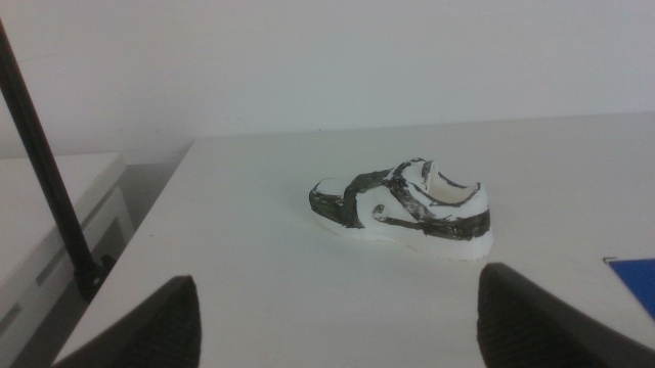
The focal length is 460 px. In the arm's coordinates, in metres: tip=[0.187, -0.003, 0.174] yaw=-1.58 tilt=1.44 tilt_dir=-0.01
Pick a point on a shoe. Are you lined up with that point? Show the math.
Shoe: pixel (403, 204)
Going straight down, the gripper lands: below the image
Offset right in the image ~ 0.055 m
Offset up in the image ~ 0.237 m
Image right, in the arm's axes = (cos(yaw), sin(yaw)) = (cos(-1.58), sin(-1.58)) = (-0.009, -1.000)
Image up, in the arm's axes = (-sin(yaw), cos(yaw)) = (1.000, -0.009)
Move = offset right * image right + offset up * image up = 0.055 * (-0.009, -1.000) + 0.237 * (1.000, -0.009) = (0.237, -0.057) m
New position = tip + move = (0.187, -0.003) + (0.237, -0.057) = (0.424, -0.060) m
Length of the move = sqrt(0.237**2 + (-0.057)**2) = 0.244 m
Lined up (within 0.02 m)? 0.244 >= 0.02, so no
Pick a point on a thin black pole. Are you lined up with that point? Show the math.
Thin black pole: pixel (46, 175)
Going straight down, the gripper lands: below the image
Offset right in the image ~ -0.248 m
Offset up in the image ~ 0.268 m
Image right, in the arm's axes = (cos(yaw), sin(yaw)) = (cos(-1.58), sin(-1.58)) = (-0.009, -1.000)
Image up, in the arm's axes = (-sin(yaw), cos(yaw)) = (1.000, -0.009)
Move = offset right * image right + offset up * image up = -0.248 * (-0.009, -1.000) + 0.268 * (1.000, -0.009) = (0.270, 0.246) m
New position = tip + move = (0.187, -0.003) + (0.270, 0.246) = (0.457, 0.243) m
Length of the move = sqrt(0.270**2 + 0.246**2) = 0.365 m
Lined up (within 0.02 m)? 0.365 >= 0.02, so no
